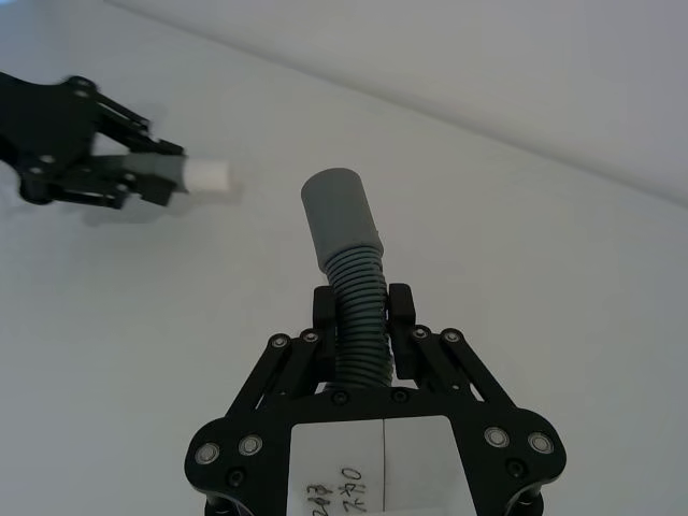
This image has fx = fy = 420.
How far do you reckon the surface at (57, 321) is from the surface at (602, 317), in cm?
31.1 cm
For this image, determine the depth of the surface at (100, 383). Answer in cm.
21.7 cm
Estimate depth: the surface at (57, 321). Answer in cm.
23.6 cm
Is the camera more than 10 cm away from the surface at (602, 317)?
yes
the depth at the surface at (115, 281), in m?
0.251 m
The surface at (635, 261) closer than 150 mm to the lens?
no
